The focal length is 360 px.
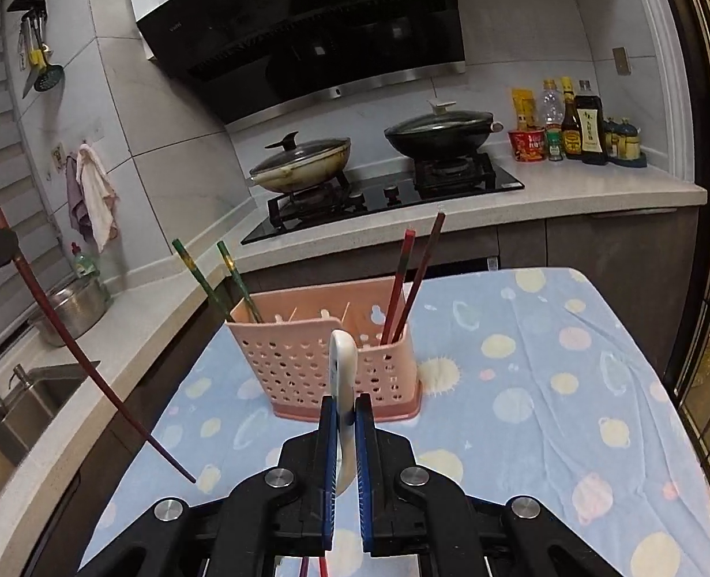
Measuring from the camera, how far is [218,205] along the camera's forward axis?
115.1 cm

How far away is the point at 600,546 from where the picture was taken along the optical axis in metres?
0.179

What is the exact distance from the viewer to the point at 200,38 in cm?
78.3

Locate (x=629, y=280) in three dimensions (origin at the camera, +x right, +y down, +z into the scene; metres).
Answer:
(0.723, -0.040, 0.739)

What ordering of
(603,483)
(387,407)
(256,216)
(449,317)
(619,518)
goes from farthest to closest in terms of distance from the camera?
(256,216) → (449,317) → (387,407) → (603,483) → (619,518)

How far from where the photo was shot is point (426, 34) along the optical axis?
0.900 metres

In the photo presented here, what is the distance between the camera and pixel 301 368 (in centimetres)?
36.2

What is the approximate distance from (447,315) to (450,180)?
0.538 metres

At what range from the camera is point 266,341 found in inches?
13.95

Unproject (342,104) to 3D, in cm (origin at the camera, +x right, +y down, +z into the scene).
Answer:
(-4.2, -66.9, 117.4)

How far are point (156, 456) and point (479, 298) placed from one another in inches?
20.81

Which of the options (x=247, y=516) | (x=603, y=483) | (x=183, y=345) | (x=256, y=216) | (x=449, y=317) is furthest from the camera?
(x=256, y=216)

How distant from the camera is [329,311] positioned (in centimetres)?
39.3

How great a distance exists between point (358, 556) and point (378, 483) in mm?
250

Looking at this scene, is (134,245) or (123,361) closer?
(123,361)

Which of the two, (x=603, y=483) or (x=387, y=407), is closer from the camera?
(x=603, y=483)

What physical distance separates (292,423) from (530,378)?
0.950ft

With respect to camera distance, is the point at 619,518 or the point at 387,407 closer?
the point at 619,518

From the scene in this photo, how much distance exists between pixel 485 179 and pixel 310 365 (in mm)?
754

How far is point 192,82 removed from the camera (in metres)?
0.978

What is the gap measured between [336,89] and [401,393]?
3.558 feet

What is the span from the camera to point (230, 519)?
56mm

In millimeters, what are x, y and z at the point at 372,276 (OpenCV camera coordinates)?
(42, -30, 848)
